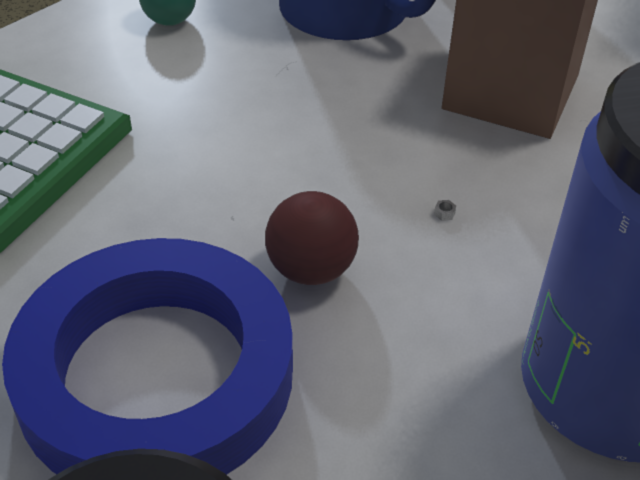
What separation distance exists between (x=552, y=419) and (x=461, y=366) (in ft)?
0.153

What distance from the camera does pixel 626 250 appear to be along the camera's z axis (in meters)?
0.289

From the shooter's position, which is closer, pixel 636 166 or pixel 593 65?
pixel 636 166

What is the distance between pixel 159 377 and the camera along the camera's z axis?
0.386m

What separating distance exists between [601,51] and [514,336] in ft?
0.793

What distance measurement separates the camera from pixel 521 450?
36.4 centimetres

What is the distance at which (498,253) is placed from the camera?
441 millimetres

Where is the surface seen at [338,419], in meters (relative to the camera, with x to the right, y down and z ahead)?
(0.008, 0.073, 0.373)

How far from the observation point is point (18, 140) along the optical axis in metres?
0.469

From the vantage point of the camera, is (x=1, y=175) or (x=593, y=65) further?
(x=593, y=65)

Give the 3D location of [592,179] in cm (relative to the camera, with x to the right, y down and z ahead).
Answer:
(8.7, -1.9, 29.3)

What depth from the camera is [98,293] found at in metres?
0.392

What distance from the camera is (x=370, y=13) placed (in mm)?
558

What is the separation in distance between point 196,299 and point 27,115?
0.156m

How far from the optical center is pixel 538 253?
44.1 centimetres

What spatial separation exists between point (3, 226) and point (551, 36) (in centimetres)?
28.4

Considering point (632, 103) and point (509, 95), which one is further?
point (509, 95)
